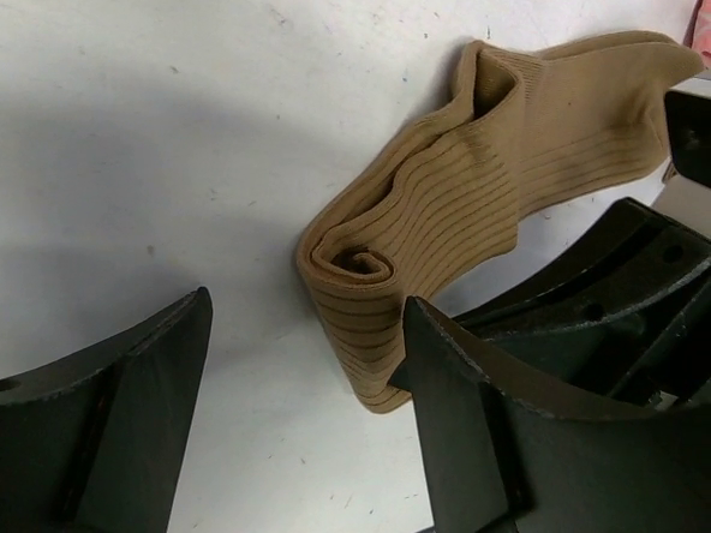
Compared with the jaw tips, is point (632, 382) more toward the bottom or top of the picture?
bottom
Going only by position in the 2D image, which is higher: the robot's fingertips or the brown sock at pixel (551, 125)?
the brown sock at pixel (551, 125)
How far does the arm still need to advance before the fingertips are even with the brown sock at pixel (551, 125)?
~0.109 metres
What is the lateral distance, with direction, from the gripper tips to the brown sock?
right 0.114 metres
